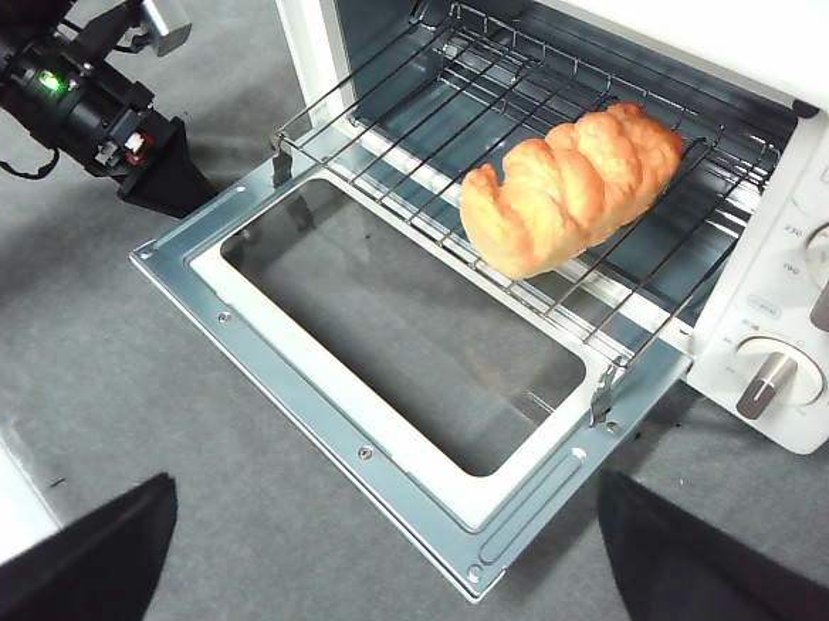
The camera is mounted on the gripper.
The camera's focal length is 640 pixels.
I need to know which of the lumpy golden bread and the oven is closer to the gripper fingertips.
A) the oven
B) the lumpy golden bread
B
